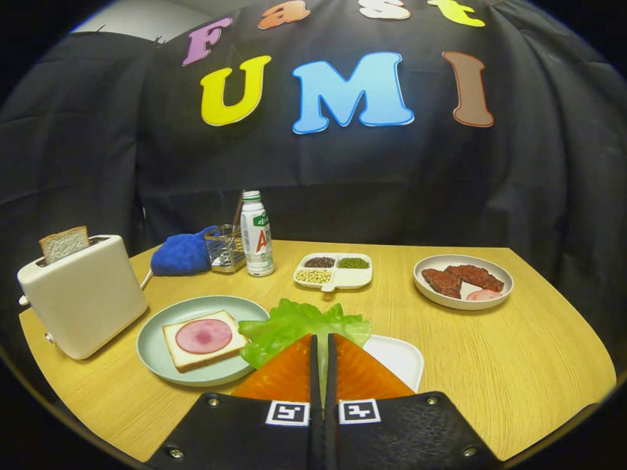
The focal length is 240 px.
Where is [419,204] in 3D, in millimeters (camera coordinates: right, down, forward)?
(303, -102, 651)

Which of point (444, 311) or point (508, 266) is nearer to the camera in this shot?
point (444, 311)

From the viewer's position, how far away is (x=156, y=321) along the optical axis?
1.010 feet

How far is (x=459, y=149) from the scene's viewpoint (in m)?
0.567

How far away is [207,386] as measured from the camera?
0.706 feet

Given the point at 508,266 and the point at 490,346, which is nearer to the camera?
the point at 490,346

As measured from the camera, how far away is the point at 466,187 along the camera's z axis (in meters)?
0.597

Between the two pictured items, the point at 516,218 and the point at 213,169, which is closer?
the point at 516,218

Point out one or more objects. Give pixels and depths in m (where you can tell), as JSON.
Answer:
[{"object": "wooden table", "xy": [513, 365]}, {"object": "white toaster", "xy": [84, 298]}, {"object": "white tray", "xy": [400, 358], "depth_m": 0.254}, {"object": "leafy greens", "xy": [300, 324]}, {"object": "pale green plate", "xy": [158, 350], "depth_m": 0.255}, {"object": "blue cloth", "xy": [182, 255], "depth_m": 0.546}]

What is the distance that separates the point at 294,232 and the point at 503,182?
0.691 m

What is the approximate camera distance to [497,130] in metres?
0.508

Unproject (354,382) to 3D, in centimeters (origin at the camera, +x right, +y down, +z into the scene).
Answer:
(1.7, 7.4, 8.8)

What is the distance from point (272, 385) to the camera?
86mm

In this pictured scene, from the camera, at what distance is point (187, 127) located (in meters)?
0.801

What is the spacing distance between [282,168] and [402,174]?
1.183 feet

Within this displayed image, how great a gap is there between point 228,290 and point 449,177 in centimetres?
66.1

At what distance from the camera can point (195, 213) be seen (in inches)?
35.60

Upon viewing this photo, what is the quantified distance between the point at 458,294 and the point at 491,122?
590 mm
